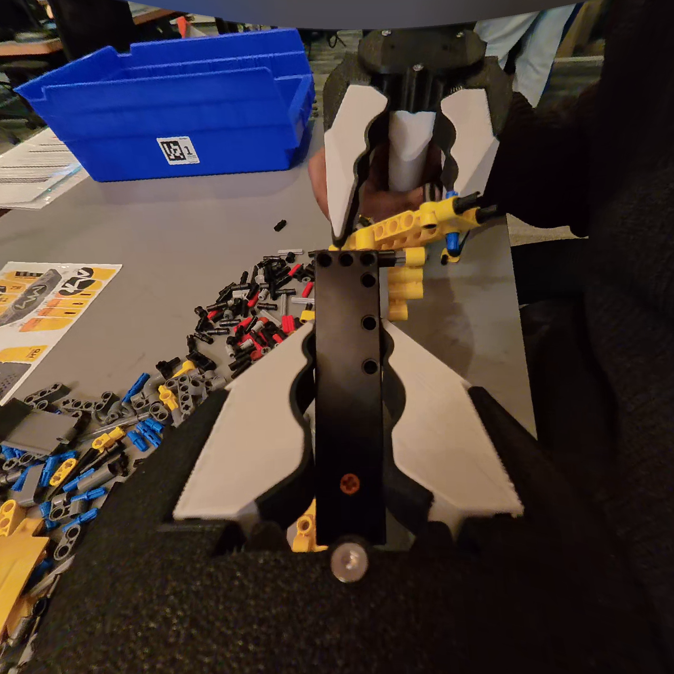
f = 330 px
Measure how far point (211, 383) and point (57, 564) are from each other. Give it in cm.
around 11.3 centimeters
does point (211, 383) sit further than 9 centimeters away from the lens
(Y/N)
Y
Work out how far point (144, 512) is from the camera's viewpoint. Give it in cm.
around 6.2 centimeters
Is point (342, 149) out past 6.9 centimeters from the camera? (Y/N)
Y
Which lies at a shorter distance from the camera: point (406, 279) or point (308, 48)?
point (406, 279)
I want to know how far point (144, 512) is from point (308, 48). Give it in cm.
around 548.2 centimeters
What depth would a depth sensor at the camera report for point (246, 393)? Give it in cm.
around 9.2 centimeters
